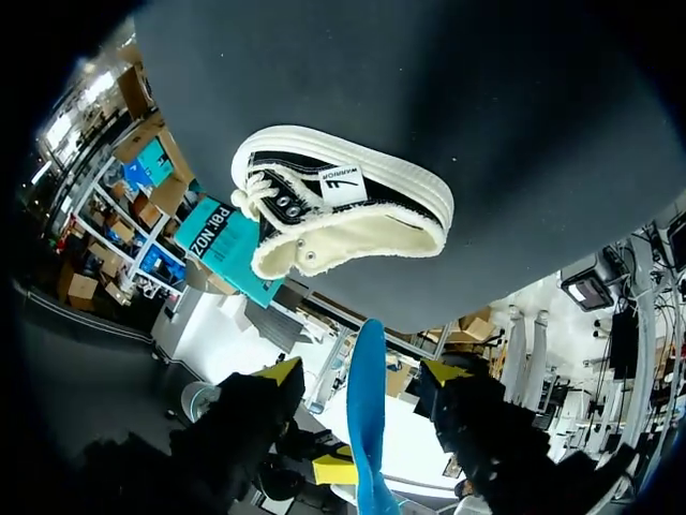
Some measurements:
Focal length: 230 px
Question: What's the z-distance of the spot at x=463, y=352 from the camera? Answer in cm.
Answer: 214 centimeters

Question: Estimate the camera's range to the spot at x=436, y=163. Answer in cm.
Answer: 16 centimeters

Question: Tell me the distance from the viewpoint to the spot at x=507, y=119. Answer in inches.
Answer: 4 inches

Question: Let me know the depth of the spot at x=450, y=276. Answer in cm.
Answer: 30 centimeters

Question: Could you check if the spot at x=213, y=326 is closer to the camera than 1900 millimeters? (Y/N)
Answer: N

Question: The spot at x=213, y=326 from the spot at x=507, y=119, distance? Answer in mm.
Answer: 4086 millimeters

